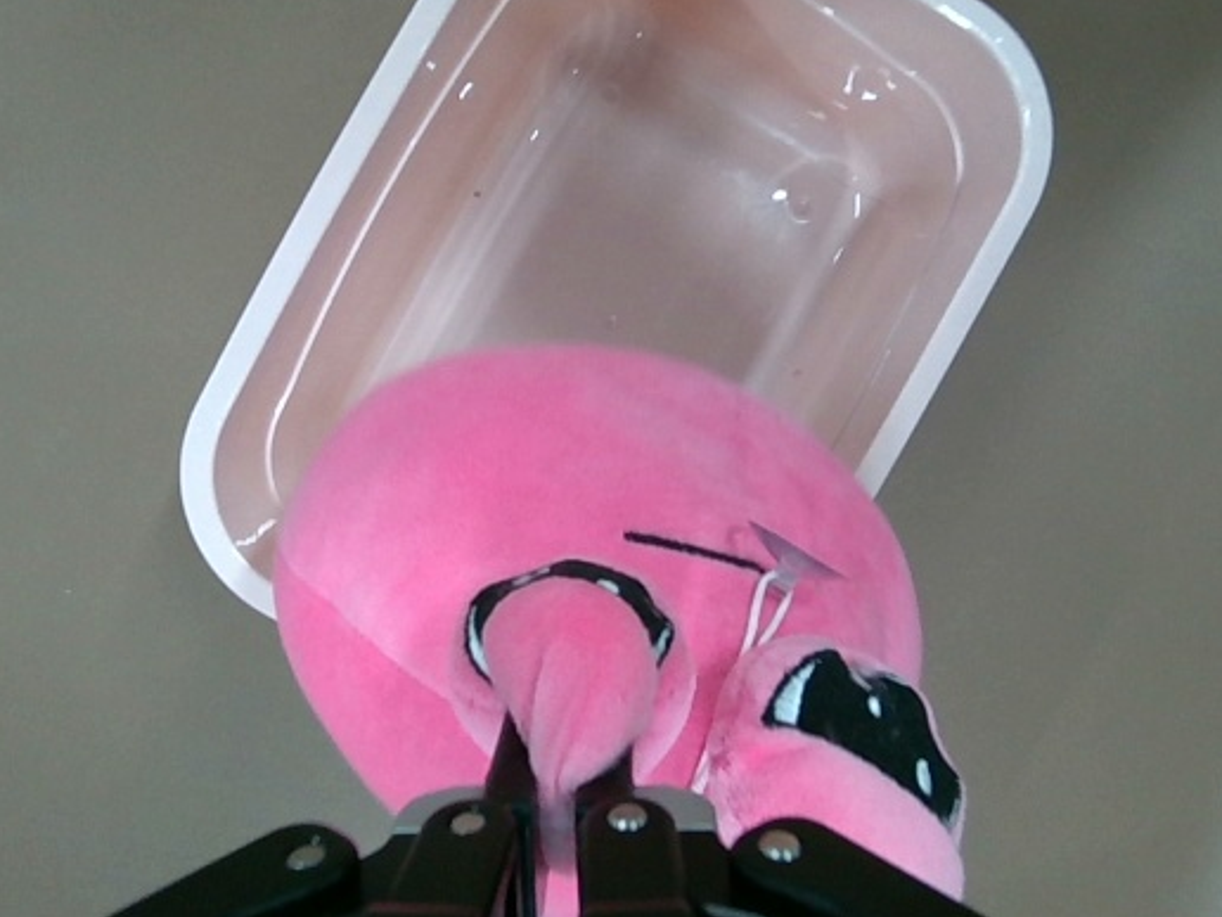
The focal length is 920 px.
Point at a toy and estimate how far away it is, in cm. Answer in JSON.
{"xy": [581, 541], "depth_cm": 21.5}
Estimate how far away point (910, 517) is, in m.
0.49
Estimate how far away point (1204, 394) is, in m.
0.50
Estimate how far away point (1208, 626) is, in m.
0.51
